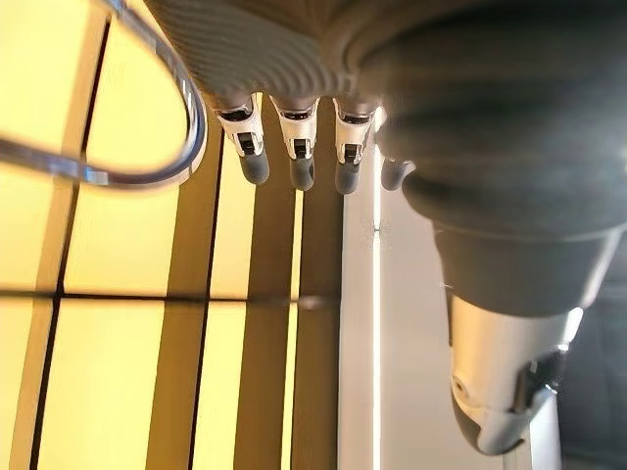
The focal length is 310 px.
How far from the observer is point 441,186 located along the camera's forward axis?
66 millimetres

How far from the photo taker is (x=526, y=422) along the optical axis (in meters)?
0.092

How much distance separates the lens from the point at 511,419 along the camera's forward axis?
3.60 inches

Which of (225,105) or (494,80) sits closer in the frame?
(494,80)

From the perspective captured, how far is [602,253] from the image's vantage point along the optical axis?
0.062 m

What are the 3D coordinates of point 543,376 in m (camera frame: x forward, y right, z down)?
(0.082, 0.059, 0.033)

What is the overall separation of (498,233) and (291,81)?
68mm

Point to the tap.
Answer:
[132,179]

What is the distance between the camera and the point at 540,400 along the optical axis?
86 mm

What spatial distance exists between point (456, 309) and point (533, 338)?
0.060ft

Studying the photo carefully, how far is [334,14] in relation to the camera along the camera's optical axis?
5.9 centimetres

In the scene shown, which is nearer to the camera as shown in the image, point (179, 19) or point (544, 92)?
point (544, 92)

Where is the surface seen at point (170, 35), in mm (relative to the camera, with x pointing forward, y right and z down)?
(81, -40, -58)

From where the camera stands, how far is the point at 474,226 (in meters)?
0.066

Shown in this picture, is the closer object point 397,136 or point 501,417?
point 397,136

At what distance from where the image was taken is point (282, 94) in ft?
0.311

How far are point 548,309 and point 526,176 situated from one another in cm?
3.3
